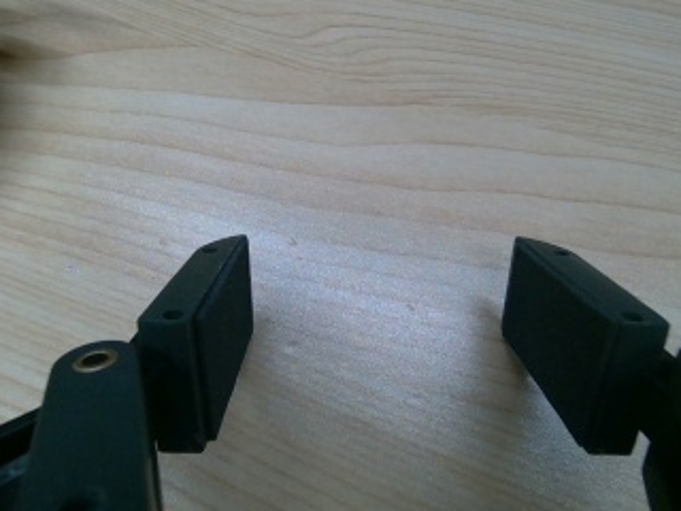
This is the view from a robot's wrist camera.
Looking at this photo, what's the depth of the surface at [377, 241]? Report lengths in m. A rough figure will do. -> 0.13 m
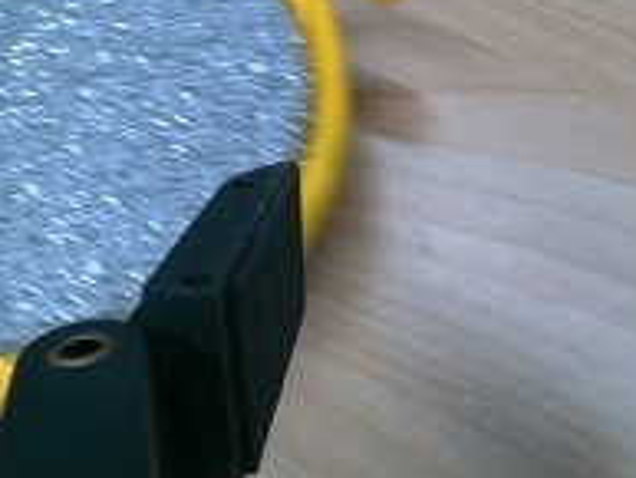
Looking at this photo, what's the depth of the surface at [367, 436]? Report lengths in m. A rough figure will do. -> 0.15 m
